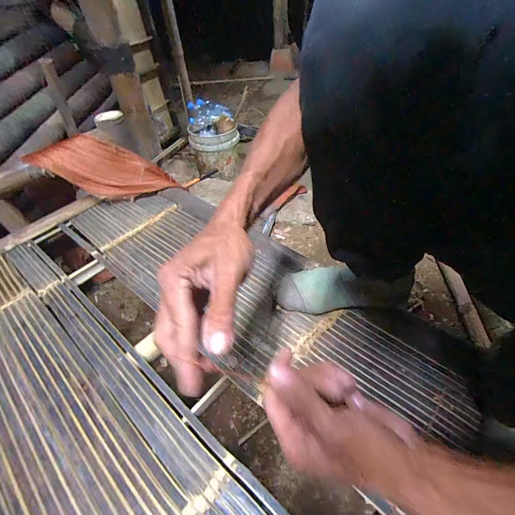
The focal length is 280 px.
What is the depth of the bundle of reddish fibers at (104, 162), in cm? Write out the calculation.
Opposite edges: (23, 157), (183, 187)
Physical size ~ 44.8 cm
Size in the image = sqrt((183 - 23)**2 + (187 - 157)**2) = 163 px
Depth = focal length * physical size / size in the image = 280 * 44.8 / 163 = 77.0 cm
